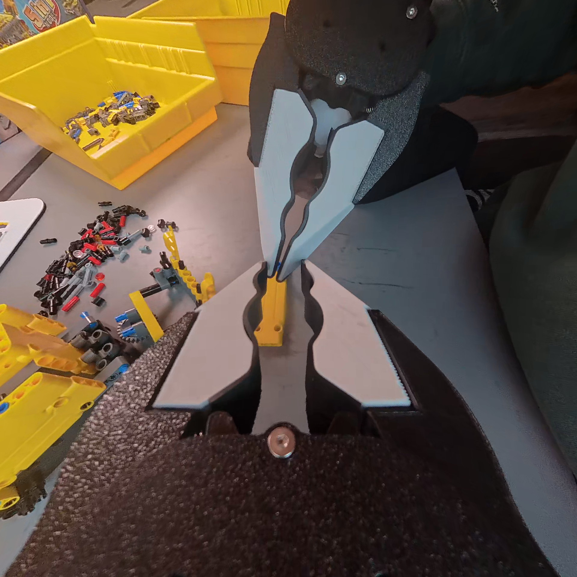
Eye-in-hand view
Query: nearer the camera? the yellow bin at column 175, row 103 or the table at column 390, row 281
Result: the table
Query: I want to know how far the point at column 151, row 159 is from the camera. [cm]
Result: 32.4 cm
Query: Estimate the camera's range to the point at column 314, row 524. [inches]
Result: 1.6 in
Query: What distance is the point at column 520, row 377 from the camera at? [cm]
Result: 15.6 cm
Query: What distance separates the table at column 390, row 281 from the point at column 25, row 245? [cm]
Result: 40.8 cm
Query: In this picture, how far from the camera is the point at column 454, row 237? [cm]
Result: 21.5 cm
